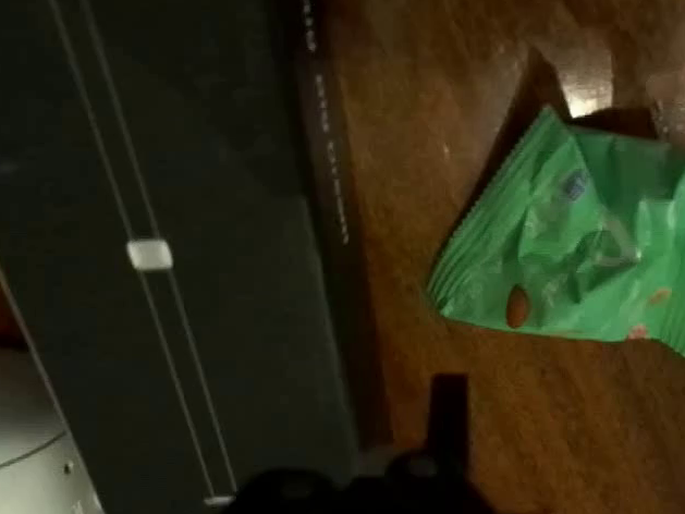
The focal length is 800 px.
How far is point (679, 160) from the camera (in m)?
0.22
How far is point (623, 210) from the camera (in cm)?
23.1
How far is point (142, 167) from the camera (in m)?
0.19
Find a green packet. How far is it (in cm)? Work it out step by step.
Location: (583, 251)
Edges: (556, 335), (617, 135)
Apparent size = √((617 − 556)² + (335 − 135)²) = 209 px
Physical size ≈ 6.4 cm
Depth = focal length × physical size / apparent size = 800 × 6.4 / 209 = 24.5 cm
